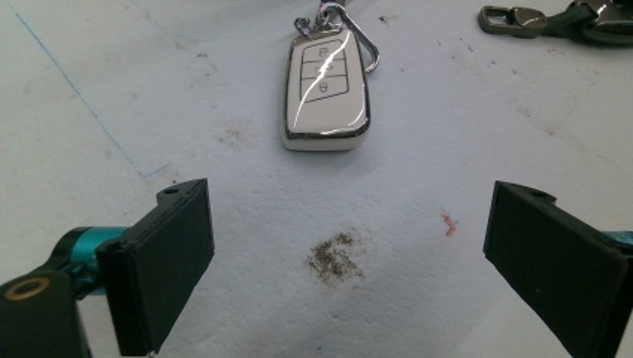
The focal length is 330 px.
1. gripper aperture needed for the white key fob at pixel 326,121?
Approx. 3.7 centimetres.
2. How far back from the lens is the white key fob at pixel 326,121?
Approx. 14.5 centimetres.
